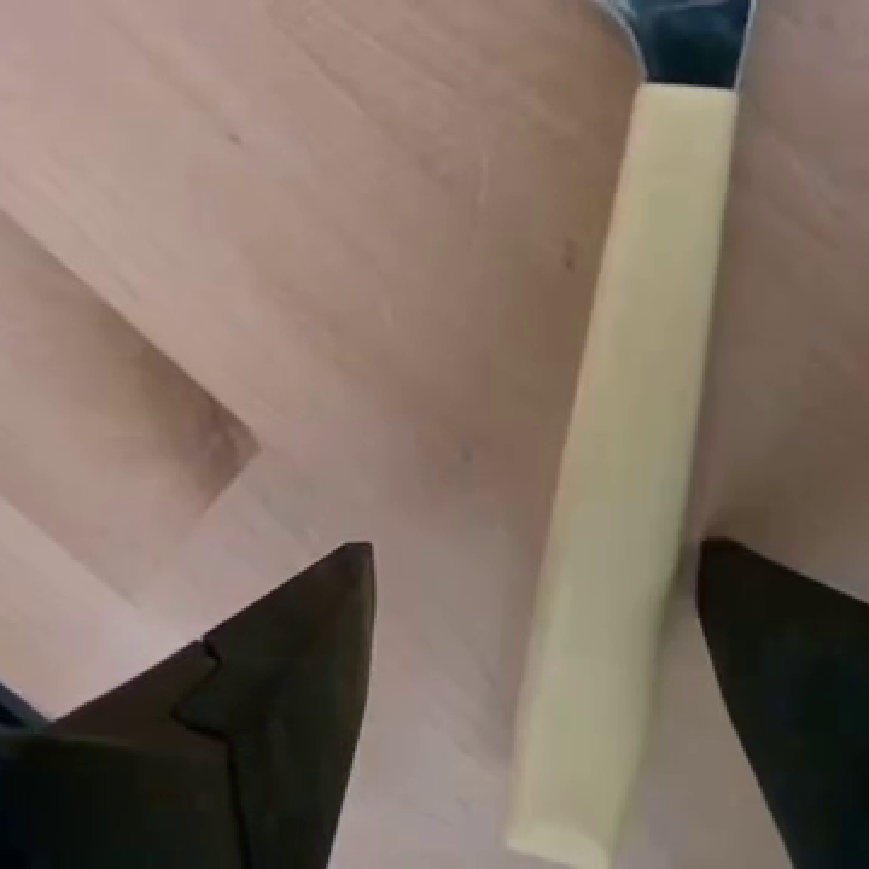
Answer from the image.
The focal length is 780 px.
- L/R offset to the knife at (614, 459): Right by 0.5 centimetres.
